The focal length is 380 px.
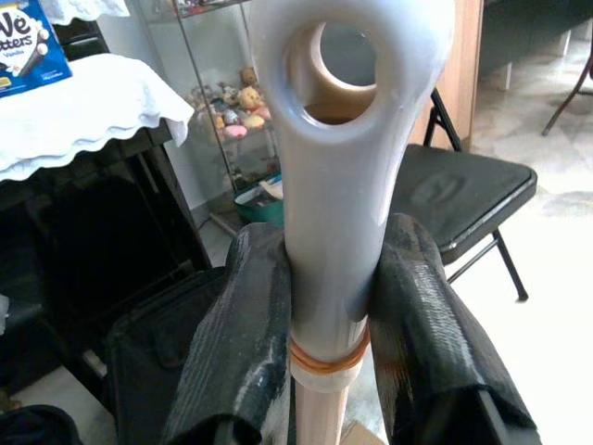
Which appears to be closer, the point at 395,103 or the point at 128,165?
the point at 395,103

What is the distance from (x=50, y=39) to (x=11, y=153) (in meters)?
0.22

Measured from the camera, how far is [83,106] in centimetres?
65.9

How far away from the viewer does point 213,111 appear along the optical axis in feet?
4.24

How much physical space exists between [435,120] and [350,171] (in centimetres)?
103.5

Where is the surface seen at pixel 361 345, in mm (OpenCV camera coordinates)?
(17, 34, 101)

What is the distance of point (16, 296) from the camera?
695mm

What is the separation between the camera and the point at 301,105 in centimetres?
6.4

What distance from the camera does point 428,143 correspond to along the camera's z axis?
40.73 inches

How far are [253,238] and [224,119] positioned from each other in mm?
1244

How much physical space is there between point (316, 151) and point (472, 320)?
0.126ft

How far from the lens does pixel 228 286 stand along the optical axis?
72 mm

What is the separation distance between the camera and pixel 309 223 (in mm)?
72

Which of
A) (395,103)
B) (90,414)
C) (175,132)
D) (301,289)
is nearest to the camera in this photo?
(395,103)

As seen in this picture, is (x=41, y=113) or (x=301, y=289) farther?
(x=41, y=113)

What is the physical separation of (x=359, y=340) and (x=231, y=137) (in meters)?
1.17

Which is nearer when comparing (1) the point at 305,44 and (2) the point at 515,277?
(1) the point at 305,44

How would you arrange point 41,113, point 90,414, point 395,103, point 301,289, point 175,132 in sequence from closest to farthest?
point 395,103
point 301,289
point 41,113
point 175,132
point 90,414

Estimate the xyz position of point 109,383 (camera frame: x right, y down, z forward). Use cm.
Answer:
(-40.6, 35.5, 79.8)

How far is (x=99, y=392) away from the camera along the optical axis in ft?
2.73

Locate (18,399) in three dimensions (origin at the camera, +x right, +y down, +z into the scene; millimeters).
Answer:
(-782, 505, 1039)

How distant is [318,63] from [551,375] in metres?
1.05

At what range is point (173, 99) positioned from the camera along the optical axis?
29.44 inches
